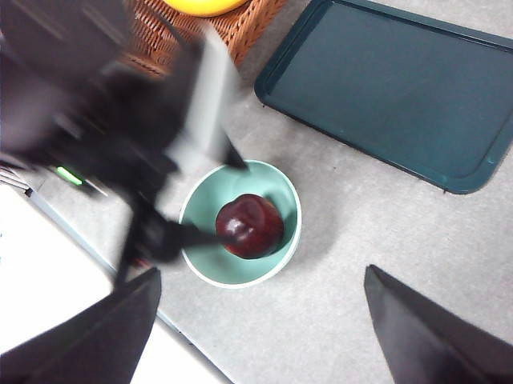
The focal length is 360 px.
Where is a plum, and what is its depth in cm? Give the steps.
Pixel: (249, 226)
Endpoints: (234, 200), (266, 254)
Span in the image = sqrt((266 - 234)^2 + (254 - 200)^2) = 63 px
Real span ≈ 5.9 cm
Depth = focal length * real span / span in the image = 360 * 5.9 / 63 = 33.7 cm
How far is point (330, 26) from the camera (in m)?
0.428
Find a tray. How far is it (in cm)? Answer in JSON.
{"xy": [401, 89], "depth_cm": 37.4}
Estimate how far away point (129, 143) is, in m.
0.188
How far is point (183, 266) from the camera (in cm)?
39.1
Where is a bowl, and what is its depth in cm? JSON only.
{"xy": [202, 265], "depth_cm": 33.9}
